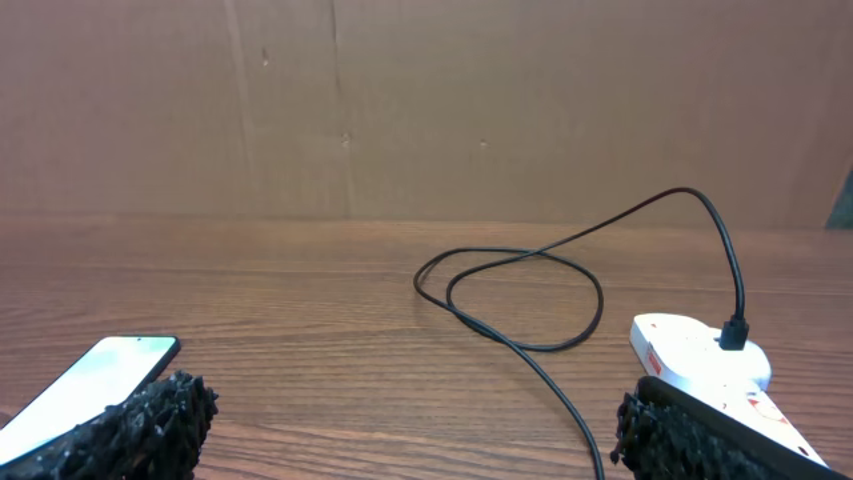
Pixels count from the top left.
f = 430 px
| pixel of the phone | (87, 380) |
